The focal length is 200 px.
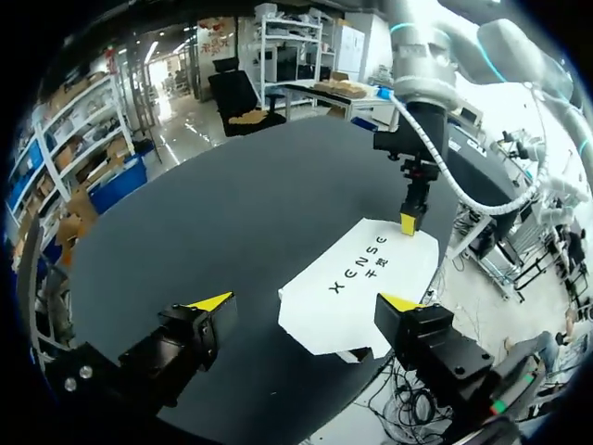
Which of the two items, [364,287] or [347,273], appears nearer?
[364,287]

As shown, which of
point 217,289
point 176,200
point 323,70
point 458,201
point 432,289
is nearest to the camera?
point 217,289

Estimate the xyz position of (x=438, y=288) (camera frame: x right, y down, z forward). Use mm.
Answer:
(942, 421, 1098)

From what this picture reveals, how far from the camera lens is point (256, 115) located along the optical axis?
5.183 feet

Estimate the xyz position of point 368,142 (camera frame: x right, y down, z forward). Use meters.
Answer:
(0.236, -0.324, 0.653)

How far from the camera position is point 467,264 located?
1.225 m

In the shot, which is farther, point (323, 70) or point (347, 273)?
point (323, 70)

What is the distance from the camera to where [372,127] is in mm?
2115

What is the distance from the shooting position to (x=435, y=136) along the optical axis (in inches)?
7.54

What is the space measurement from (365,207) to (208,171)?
1.387ft

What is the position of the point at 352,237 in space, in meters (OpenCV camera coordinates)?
(0.078, 0.014, 0.315)

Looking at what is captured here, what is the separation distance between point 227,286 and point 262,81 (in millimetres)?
2989

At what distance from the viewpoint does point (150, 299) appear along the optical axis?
24.8 centimetres

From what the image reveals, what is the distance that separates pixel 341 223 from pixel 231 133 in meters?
1.519

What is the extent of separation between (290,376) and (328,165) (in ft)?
1.629

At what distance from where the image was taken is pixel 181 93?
336.3cm

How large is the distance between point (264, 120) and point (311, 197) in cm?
143.1

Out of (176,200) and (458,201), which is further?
(458,201)

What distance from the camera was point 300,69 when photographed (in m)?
2.447

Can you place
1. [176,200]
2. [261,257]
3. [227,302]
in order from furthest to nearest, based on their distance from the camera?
[176,200], [261,257], [227,302]

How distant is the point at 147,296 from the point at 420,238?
47.6 cm

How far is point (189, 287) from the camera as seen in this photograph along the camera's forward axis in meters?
0.277

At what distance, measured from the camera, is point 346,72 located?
9.612 feet
